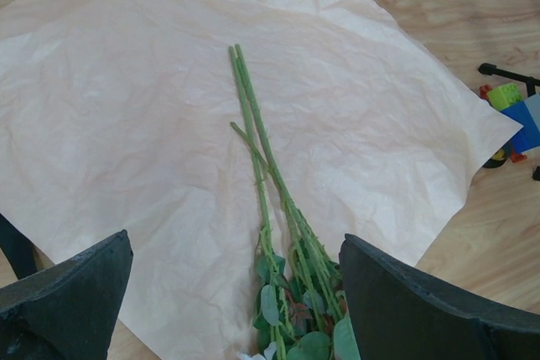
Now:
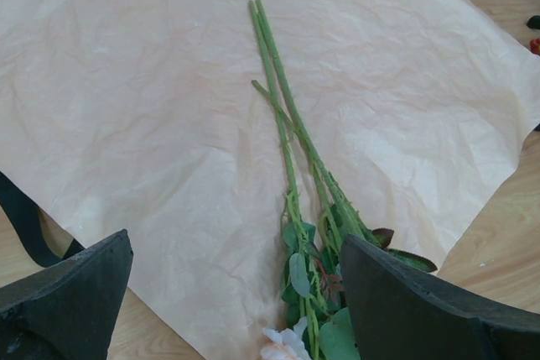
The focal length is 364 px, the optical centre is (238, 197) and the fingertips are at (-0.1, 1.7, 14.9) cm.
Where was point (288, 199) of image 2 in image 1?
[261, 234]
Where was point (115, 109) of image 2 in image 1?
[104, 150]
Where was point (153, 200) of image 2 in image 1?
[140, 236]
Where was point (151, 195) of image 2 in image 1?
[138, 231]
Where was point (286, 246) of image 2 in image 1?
[259, 277]
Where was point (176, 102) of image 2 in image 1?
[161, 144]
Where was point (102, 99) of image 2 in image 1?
[93, 141]
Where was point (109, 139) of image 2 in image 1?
[99, 180]
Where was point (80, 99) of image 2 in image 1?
[72, 141]
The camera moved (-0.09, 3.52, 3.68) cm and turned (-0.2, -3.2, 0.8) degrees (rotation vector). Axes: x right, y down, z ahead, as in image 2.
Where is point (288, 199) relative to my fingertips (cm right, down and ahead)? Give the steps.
In image 1: (261, 234)
Lens distortion: small
Without the rotation = (261, 234) rotated by (0.2, 3.2, -0.8) degrees = (282, 232)
Disparity in y = 232 - 199 = 33 px
Pixels from centre = 232 - 197 = 35 px
Depth = (focal length * move down - pixels from centre * move ahead) / disparity = (364 * 3.52 - 35 * 3.68) / 33 = (1281.28 - 128.8) / 33 = 1152.48 / 33 = 34.9 cm
Right of the camera = (x - centre x) * depth / focal length = (288 - 238) * 34.9 / 364 = 4.8 cm
Down from the camera = (y - centre y) * depth / focal length = (199 - 197) * 34.9 / 364 = 0.2 cm
From the fingertips = (right, down, depth) - fingertips = (4.8, 0.2, 34.9) - (-0.1, 1.7, 14.9) = (4.9, -1.5, 20.0) cm
Between the fingers? no
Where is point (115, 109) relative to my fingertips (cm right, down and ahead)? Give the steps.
In image 1: (104, 150)
Lens distortion: small
Without the rotation = (104, 150) rotated by (0.2, 3.2, -0.8) degrees = (126, 151)
Disparity in y = 151 - 109 = 42 px
Pixels from centre = 151 - 197 = -46 px
Depth = (focal length * move down - pixels from centre * move ahead) / disparity = (364 * 3.52 - (-46) * 3.68) / 42 = (1281.28 - (-169.28)) / 42 = 1450.56 / 42 = 34.5 cm
Right of the camera = (x - centre x) * depth / focal length = (115 - 238) * 34.5 / 364 = -11.7 cm
Down from the camera = (y - centre y) * depth / focal length = (109 - 197) * 34.5 / 364 = -8.3 cm
From the fingertips = (right, down, depth) - fingertips = (-11.7, -8.3, 34.5) - (-0.1, 1.7, 14.9) = (-11.6, -10.0, 19.6) cm
Between the fingers? no
